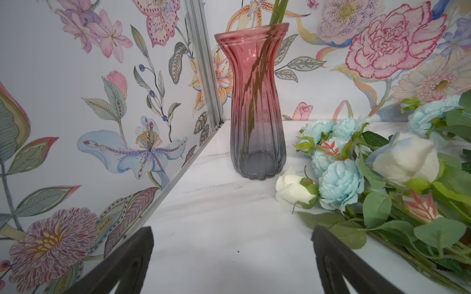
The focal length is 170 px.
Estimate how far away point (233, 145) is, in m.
0.287
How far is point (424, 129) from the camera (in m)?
0.300
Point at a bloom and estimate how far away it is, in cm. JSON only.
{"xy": [54, 244], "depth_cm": 21.8}
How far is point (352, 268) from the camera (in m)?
0.065
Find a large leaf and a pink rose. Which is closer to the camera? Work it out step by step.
Large leaf: pixel (45, 198), depth ≈ 20.8 cm
Pink rose: pixel (398, 41), depth ≈ 34.9 cm
Depths: 20.8 < 34.9
Closer to the camera: large leaf
